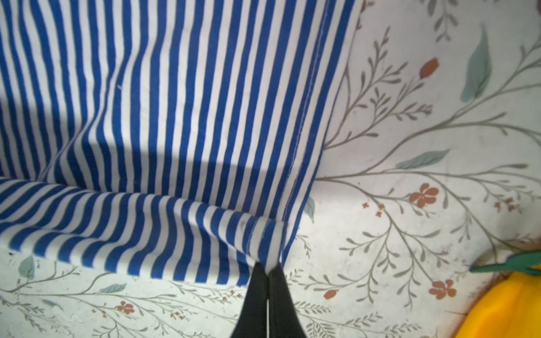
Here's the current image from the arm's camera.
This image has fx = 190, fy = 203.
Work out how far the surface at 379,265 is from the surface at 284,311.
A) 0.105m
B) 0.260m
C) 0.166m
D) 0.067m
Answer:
A
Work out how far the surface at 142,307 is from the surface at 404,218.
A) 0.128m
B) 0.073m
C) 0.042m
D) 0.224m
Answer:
D
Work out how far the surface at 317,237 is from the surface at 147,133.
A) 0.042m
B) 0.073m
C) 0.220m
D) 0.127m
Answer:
D
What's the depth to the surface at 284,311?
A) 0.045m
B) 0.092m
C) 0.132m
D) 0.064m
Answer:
D
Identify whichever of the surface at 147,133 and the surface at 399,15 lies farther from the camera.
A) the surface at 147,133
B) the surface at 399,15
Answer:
A
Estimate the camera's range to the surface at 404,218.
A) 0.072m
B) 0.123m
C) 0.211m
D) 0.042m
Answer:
B
